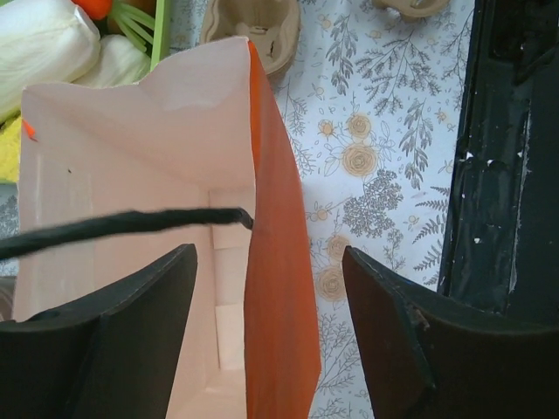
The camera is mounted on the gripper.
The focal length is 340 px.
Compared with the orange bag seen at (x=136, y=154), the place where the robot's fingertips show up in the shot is lower.
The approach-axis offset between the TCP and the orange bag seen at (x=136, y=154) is 10 cm.
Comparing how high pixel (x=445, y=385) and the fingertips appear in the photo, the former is lower.
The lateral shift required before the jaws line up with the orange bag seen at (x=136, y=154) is 9 cm to the left.
